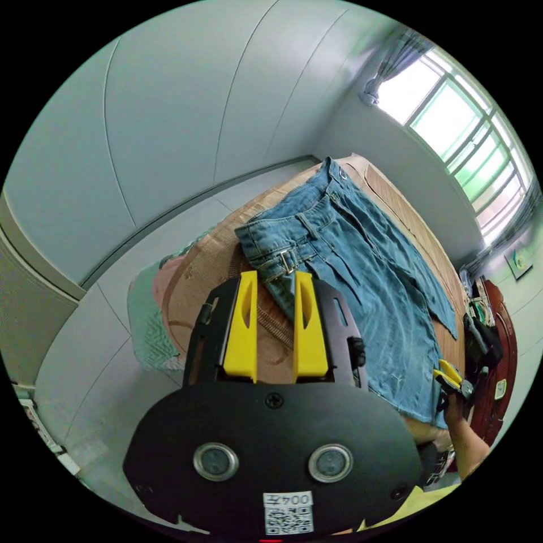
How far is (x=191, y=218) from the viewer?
895 millimetres

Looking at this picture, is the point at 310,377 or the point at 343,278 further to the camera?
the point at 343,278

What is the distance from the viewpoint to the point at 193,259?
20.4 centimetres

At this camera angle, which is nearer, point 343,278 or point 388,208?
point 343,278

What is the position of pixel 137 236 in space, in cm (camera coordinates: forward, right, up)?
(69.2, -77.1, 23.3)

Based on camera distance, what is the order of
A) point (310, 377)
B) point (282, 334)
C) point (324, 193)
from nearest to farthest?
point (310, 377) < point (282, 334) < point (324, 193)

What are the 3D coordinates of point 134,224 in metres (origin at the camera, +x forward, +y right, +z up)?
(0.633, -0.747, 0.281)

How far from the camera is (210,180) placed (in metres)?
0.903

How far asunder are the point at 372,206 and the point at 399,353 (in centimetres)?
45.1

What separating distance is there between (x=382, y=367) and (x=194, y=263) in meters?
0.357

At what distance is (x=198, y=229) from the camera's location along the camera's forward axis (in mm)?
885

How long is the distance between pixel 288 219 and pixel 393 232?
0.511 m

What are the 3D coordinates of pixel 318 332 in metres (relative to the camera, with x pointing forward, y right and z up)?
(0.076, 0.023, -0.028)

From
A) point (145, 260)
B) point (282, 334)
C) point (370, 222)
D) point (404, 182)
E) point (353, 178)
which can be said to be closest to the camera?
point (282, 334)

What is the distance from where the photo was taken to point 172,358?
0.275 metres

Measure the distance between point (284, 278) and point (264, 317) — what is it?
0.180ft

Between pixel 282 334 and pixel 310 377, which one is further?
pixel 282 334

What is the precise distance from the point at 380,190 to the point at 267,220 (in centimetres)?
86.1

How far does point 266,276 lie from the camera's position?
0.622 feet

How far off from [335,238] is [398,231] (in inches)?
18.79

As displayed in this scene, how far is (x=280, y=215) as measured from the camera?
233mm

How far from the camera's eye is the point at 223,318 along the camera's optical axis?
0.082 metres

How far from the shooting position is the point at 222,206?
1009 mm
